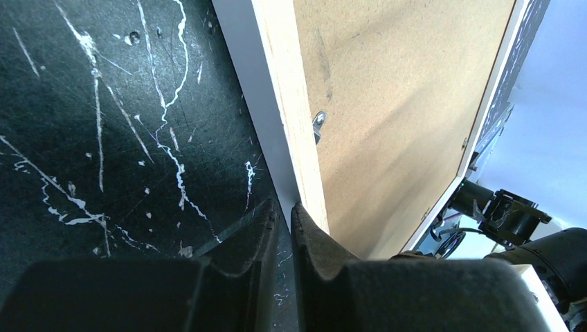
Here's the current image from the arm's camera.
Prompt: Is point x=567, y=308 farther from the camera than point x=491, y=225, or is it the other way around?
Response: point x=491, y=225

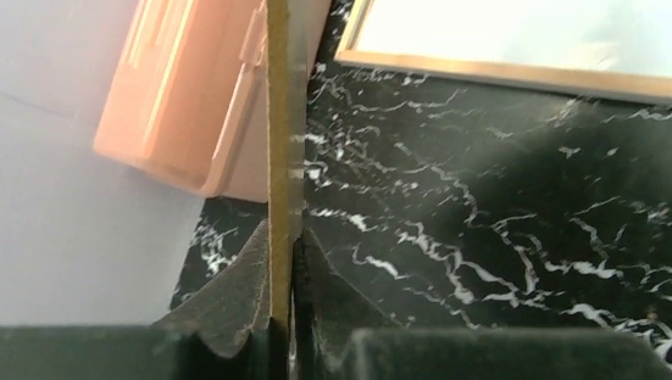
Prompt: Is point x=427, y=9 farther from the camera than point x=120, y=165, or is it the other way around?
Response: point x=120, y=165

